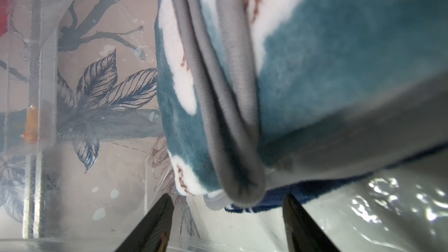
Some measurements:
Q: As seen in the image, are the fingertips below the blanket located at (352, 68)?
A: Yes.
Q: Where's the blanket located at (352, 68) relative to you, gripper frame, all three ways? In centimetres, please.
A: 3.0 cm to the right, 7.6 cm up and 2.2 cm back to reach the blanket located at (352, 68).
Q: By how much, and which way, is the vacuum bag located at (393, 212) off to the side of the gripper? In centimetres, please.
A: It comes to 8.0 cm to the right.
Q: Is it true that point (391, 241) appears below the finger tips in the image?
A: Yes.
